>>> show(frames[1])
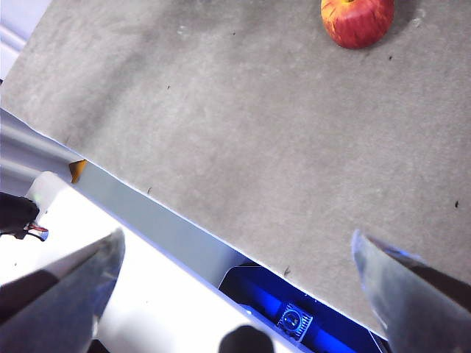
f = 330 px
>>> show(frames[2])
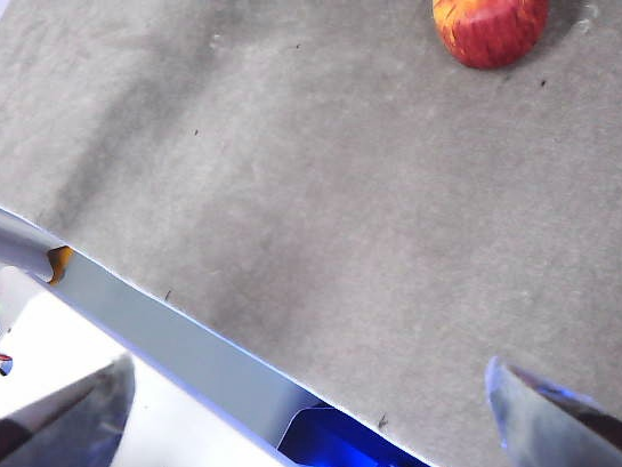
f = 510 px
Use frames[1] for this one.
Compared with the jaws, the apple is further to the right in the image.
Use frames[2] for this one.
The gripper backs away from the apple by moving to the left.
